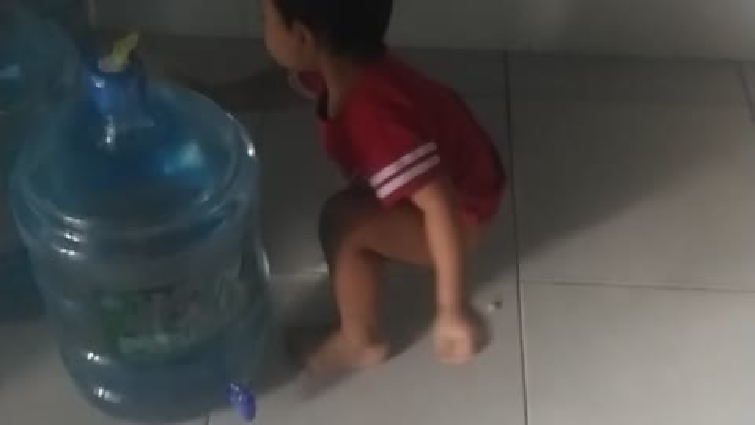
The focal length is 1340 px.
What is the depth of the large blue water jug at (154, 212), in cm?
125.2
